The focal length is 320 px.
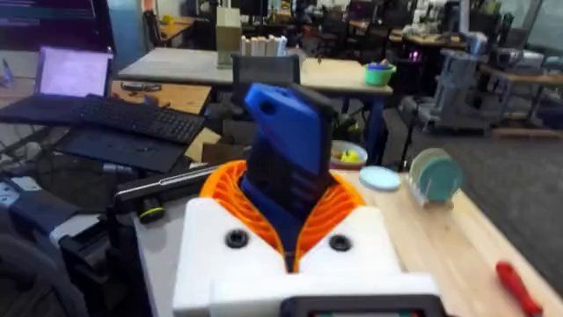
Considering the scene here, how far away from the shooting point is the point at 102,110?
1.064 m

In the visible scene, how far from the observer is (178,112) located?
3.563 ft

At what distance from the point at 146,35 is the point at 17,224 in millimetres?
2957

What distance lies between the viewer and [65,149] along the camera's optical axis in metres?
0.950

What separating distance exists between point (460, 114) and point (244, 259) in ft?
13.437

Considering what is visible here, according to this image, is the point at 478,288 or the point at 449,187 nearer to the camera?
the point at 478,288

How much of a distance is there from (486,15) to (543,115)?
144.5cm

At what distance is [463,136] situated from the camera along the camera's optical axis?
3626mm

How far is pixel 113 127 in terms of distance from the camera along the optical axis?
3.351 feet

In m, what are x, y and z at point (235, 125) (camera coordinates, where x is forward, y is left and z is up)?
(1.266, 0.197, 0.111)

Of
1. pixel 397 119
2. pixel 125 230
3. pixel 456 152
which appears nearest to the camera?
pixel 125 230

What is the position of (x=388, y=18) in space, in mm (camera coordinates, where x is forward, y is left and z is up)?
(4681, -1499, 1977)

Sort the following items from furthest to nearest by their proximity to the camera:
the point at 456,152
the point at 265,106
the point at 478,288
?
the point at 456,152 > the point at 478,288 > the point at 265,106

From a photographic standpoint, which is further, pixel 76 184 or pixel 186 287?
pixel 76 184

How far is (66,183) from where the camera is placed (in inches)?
86.56

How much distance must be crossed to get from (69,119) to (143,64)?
4.599 ft

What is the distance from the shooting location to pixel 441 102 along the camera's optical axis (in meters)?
3.598

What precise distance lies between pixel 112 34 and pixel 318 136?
1854mm

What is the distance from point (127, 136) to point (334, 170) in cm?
65.2

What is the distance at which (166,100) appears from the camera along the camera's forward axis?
1.694 metres

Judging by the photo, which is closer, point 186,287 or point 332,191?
point 186,287

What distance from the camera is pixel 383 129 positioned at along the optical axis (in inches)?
91.31

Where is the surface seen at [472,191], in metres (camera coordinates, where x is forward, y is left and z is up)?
(2.582, -1.505, -0.304)
